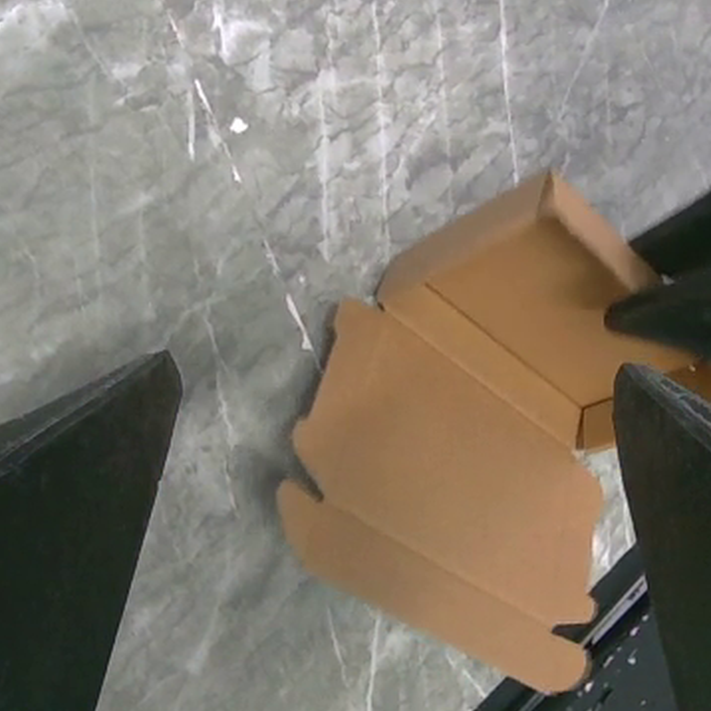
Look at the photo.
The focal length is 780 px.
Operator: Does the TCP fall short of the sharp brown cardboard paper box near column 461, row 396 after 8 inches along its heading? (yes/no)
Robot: No
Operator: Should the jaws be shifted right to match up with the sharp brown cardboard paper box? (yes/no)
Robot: Yes
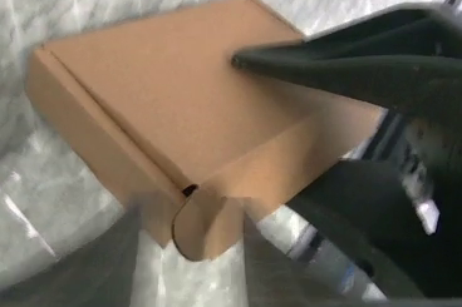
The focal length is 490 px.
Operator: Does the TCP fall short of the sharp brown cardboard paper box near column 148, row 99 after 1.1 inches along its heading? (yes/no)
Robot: Yes
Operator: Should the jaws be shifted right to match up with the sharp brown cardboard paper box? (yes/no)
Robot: No
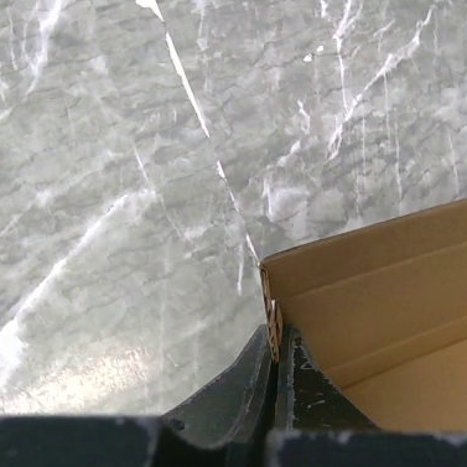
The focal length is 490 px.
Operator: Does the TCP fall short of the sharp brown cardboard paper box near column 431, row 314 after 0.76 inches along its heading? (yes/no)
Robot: Yes
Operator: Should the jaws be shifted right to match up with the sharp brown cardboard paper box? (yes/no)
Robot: Yes
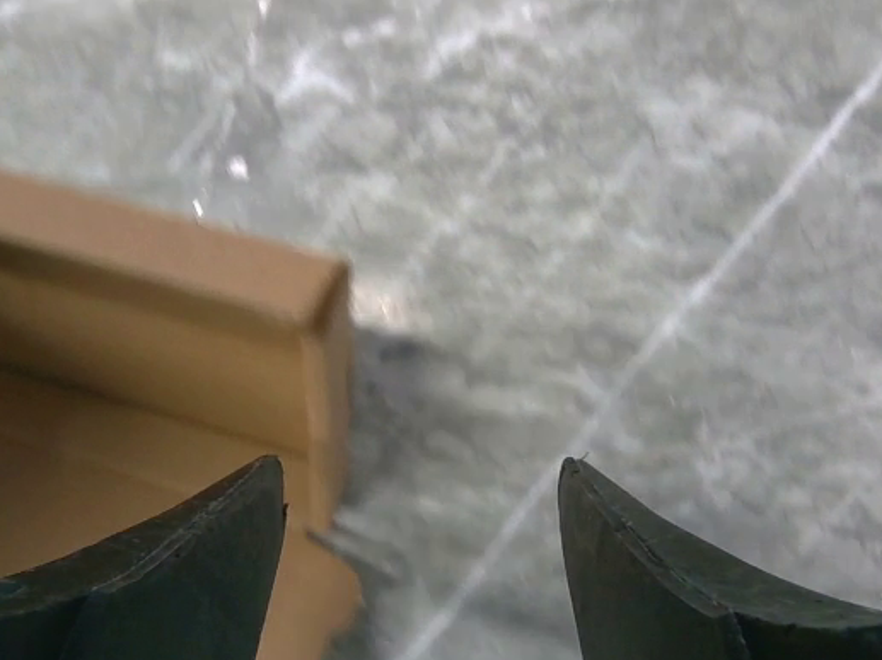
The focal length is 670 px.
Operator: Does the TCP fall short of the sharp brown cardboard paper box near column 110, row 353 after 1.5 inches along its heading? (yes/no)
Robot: Yes
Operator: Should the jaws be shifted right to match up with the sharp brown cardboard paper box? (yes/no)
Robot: No
